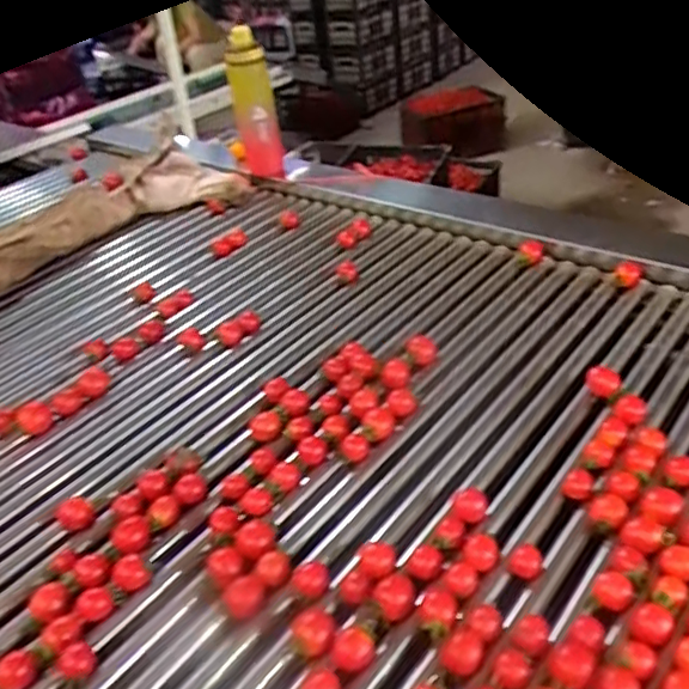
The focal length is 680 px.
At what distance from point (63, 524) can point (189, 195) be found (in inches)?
23.44

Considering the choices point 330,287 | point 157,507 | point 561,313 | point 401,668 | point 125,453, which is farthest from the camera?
point 330,287

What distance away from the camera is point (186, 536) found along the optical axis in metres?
0.594

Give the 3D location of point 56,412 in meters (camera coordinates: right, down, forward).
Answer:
(-0.307, 0.072, 0.724)

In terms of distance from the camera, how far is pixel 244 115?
1.024 m

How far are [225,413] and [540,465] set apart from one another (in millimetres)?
320

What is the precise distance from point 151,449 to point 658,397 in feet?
1.653

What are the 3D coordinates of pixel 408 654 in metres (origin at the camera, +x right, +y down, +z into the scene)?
(0.046, 0.222, 0.486)

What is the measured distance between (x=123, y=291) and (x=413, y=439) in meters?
0.464

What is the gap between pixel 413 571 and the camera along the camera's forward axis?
1.715 feet

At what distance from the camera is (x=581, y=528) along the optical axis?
0.553 m

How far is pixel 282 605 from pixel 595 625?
23.0 cm

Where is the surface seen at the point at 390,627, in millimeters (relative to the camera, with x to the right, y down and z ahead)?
(34, 206, 494)

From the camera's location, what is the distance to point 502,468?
62.4 centimetres

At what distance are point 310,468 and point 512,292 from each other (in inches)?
14.04

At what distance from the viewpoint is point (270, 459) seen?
0.650 meters

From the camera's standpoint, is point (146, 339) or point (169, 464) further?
point (146, 339)

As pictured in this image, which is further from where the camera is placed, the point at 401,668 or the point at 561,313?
the point at 561,313

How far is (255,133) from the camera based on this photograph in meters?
1.038

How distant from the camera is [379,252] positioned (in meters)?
0.941

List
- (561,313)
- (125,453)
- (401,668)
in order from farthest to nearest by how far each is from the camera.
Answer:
(561,313)
(125,453)
(401,668)

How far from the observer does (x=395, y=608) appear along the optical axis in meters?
0.493

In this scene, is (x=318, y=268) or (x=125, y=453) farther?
(x=318, y=268)
